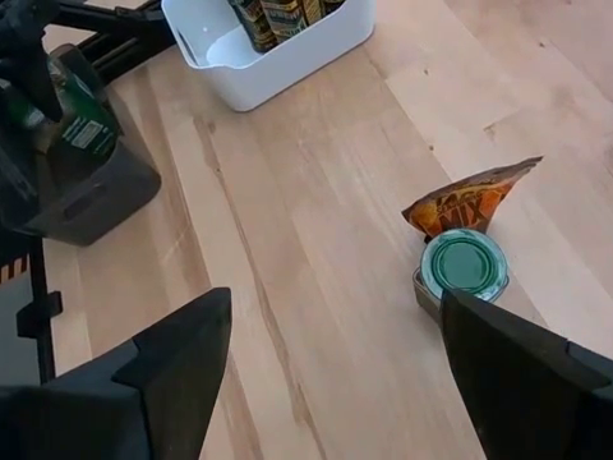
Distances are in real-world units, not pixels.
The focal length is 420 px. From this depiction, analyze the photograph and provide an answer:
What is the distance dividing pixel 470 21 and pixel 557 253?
244mm

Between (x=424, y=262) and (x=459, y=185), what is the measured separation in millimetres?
50

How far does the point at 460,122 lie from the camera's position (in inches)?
14.72

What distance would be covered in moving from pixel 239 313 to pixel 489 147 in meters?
0.261

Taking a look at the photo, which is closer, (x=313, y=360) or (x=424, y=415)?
(x=424, y=415)

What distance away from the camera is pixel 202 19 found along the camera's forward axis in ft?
1.536

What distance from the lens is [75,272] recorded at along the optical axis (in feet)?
1.438

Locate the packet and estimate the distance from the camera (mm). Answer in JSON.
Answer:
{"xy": [468, 201], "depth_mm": 283}

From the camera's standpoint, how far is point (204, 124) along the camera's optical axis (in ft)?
1.510

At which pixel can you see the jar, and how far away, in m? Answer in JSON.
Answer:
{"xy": [464, 266], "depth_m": 0.226}

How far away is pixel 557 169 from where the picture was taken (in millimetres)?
335

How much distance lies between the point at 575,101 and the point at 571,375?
1.197 ft

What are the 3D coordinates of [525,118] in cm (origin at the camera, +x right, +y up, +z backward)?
(18.8, 9.6, -35.7)

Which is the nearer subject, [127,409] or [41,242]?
[127,409]

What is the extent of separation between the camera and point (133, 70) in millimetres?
531

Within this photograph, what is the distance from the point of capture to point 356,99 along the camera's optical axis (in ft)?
1.357

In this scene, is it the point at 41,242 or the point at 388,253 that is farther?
the point at 41,242

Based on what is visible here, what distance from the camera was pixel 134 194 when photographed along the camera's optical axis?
1.386 feet

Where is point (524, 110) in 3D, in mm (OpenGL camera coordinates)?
(188, 103, -361)
